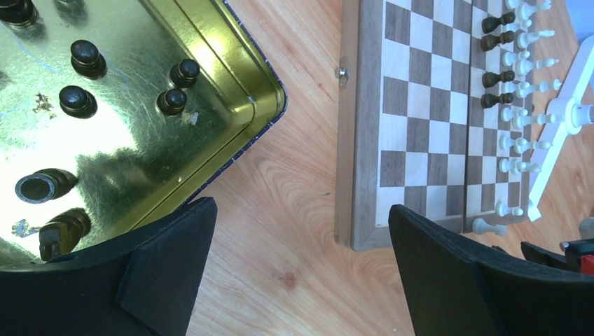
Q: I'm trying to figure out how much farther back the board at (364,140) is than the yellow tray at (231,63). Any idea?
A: 4.6cm
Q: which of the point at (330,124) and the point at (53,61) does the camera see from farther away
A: The point at (330,124)
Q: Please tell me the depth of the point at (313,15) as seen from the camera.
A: 24.1cm
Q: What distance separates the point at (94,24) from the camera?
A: 16.6cm
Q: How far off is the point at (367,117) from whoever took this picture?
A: 24.1cm
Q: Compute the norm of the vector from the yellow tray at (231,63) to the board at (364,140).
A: 11.5cm
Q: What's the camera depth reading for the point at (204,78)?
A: 19.8cm
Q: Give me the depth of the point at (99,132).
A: 16.9cm
